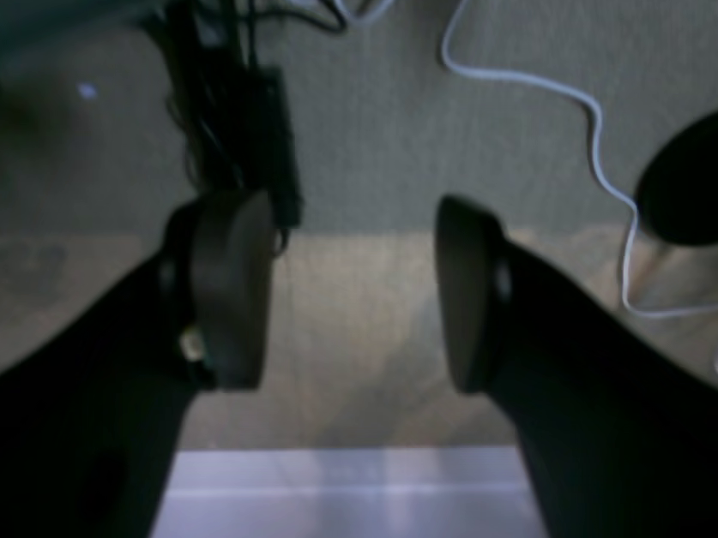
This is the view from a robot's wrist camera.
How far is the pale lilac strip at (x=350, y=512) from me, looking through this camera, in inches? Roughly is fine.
42 inches
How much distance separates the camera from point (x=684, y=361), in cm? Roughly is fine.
91 centimeters
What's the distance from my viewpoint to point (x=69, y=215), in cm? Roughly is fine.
69 centimeters
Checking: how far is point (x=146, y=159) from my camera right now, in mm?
634 millimeters
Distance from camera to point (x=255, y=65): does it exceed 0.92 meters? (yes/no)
No
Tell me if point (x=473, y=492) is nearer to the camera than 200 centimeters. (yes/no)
Yes
